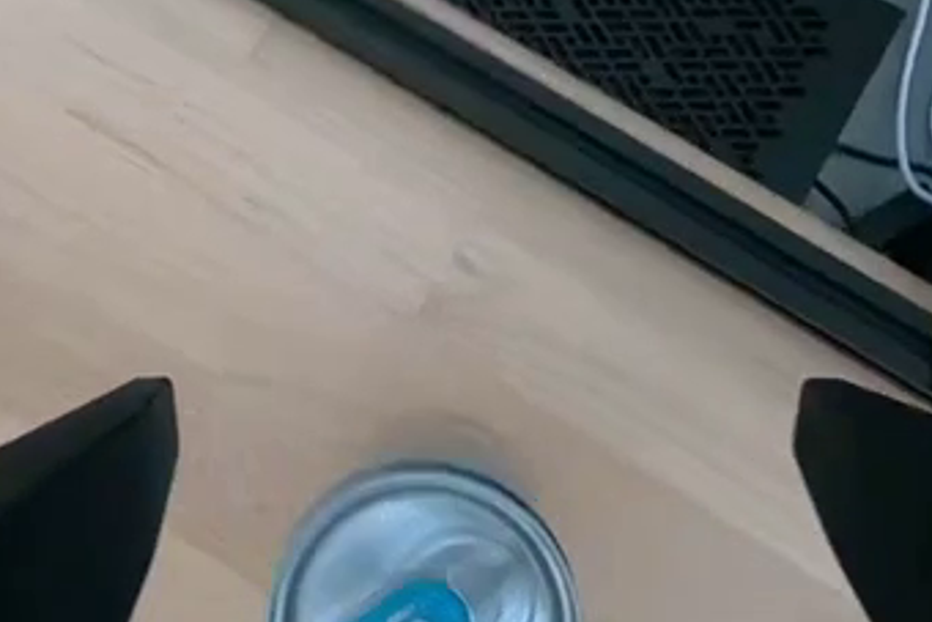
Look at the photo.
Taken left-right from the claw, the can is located 7 millimeters left.
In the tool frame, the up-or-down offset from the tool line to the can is 47 millimeters down.
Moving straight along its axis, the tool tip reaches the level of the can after 18 millimeters.
